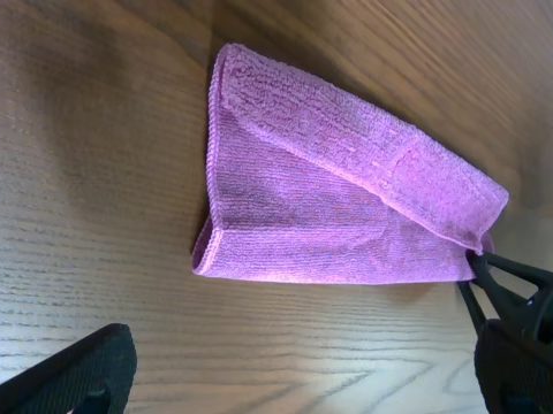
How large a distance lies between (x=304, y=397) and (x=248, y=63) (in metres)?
0.24

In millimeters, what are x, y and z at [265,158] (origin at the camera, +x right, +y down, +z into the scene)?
(-6, -28, 212)

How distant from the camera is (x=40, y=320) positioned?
17.6cm

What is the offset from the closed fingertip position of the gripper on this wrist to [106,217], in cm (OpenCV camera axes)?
(-8.4, -2.9, 8.5)

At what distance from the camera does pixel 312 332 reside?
275 millimetres

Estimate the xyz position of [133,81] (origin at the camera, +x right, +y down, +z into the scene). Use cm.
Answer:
(-6.5, -5.7, 17.3)

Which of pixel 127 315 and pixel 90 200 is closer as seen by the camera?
pixel 90 200

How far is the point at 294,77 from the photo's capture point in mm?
198

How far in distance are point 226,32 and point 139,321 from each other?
0.16 metres

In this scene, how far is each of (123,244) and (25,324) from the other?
0.05 metres

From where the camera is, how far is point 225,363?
0.783ft

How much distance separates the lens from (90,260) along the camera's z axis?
18.1 cm

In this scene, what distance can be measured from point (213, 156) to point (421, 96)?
17.7cm

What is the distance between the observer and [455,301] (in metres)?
0.39

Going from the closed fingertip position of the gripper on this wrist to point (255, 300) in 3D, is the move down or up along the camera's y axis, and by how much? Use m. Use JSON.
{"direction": "down", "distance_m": 0.026}

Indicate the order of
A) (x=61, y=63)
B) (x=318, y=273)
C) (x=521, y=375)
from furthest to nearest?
(x=318, y=273)
(x=61, y=63)
(x=521, y=375)

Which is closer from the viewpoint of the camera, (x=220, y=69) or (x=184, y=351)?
(x=220, y=69)

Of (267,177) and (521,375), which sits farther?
(267,177)

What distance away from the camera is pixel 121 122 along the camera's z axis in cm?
17.5

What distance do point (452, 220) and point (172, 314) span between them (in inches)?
9.28

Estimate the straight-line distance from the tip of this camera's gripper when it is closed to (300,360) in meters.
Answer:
0.20

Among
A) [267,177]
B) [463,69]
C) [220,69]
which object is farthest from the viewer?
[463,69]

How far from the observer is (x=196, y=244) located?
20.8cm

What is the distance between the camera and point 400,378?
35.9 centimetres

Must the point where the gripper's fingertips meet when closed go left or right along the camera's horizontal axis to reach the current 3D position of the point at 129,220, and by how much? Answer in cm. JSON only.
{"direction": "left", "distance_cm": 7.6}

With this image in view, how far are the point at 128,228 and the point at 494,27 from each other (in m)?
0.34

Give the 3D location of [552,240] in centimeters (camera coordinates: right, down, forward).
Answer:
(39.0, 4.8, 50.2)
